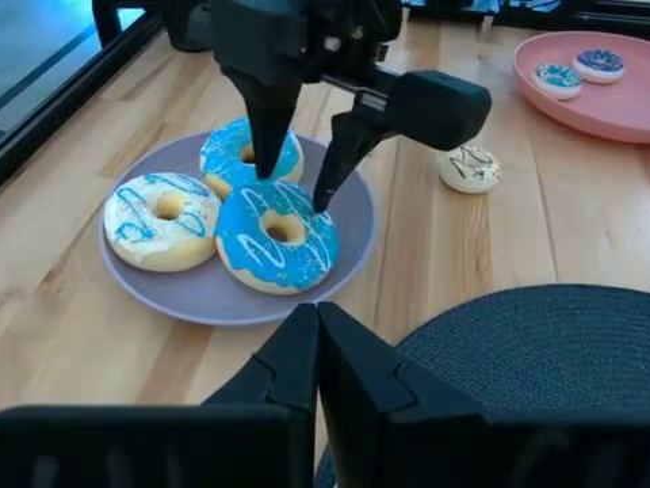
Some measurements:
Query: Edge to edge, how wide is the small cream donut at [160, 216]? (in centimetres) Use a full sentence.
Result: The physical width of the small cream donut at [160, 216] comes out to 7.5 cm.
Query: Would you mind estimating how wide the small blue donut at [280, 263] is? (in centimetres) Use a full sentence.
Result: Side to side, the width of the small blue donut at [280, 263] is about 8.1 cm.
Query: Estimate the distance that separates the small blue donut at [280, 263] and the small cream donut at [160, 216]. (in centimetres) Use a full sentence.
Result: Measured point to point, the small blue donut at [280, 263] and the small cream donut at [160, 216] are 9.6 cm apart.
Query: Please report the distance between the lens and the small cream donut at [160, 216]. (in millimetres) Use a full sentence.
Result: In this image, the depth of the small cream donut at [160, 216] is roughly 304 mm.
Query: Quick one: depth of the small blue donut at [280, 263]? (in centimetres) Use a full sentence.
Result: The small blue donut at [280, 263] is at a depth of 27.0 cm.
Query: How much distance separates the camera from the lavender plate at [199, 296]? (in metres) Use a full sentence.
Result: The distance between the lens and the lavender plate at [199, 296] is 0.288 m.
